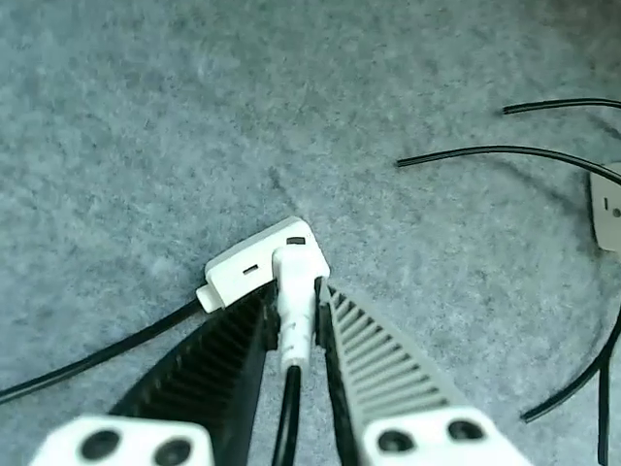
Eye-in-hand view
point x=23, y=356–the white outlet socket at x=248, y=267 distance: 9.7 centimeters.
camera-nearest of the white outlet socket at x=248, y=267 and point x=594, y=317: The white outlet socket at x=248, y=267.
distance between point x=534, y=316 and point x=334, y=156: 15.7 centimeters.
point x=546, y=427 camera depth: 27.5 centimeters.
